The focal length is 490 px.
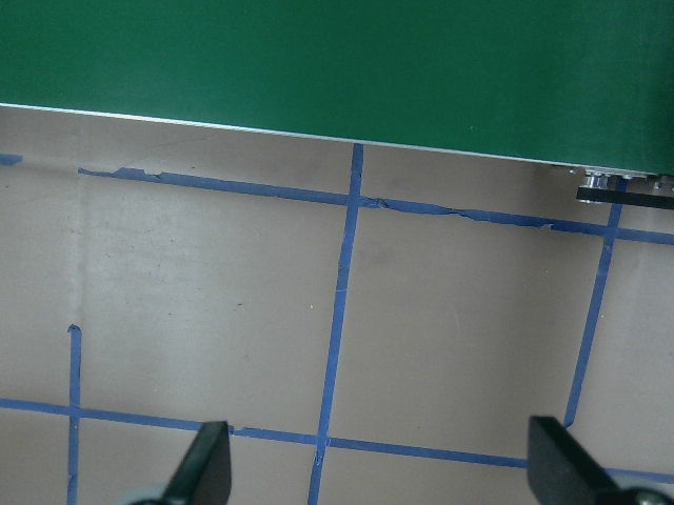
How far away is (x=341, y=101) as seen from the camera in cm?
35.5

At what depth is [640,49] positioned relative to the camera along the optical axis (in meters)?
0.350

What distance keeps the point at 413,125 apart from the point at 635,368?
0.324 metres

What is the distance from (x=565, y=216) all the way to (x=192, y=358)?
1.217 feet

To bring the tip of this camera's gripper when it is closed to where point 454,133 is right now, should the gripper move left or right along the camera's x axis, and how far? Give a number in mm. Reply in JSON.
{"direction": "right", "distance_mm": 71}

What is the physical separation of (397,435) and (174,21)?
0.408 m

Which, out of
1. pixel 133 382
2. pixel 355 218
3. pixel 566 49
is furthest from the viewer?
pixel 133 382

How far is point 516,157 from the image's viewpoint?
1.177 feet

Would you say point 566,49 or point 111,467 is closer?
point 566,49

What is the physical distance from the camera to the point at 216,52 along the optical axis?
352 millimetres

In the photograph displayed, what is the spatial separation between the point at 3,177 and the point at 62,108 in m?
0.136

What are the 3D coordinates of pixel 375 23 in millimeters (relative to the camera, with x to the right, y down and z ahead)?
(23, -162, 348)

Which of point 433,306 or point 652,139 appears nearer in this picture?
point 652,139

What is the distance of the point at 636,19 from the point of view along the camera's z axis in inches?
13.66

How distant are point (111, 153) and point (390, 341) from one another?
0.307 m

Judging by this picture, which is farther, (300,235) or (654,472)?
(654,472)

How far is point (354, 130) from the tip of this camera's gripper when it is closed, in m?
0.246

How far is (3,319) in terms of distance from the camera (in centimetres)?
46.2

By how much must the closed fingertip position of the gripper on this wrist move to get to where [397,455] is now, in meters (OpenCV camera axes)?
(0.043, 0.143, 0.321)

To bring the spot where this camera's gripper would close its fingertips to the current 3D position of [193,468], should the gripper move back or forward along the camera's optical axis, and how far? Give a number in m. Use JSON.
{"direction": "back", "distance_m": 0.043}

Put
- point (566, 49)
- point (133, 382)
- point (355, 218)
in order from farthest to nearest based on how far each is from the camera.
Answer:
point (133, 382) → point (355, 218) → point (566, 49)

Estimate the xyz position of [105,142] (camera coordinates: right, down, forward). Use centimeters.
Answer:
(-21.1, -9.5, 43.3)

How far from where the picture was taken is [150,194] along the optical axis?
0.440 metres

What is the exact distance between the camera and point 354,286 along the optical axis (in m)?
0.452

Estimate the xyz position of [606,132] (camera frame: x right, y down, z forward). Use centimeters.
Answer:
(19.3, -8.6, 35.7)

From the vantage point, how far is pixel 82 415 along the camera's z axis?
1.568 ft

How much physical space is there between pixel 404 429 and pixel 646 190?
0.302 meters
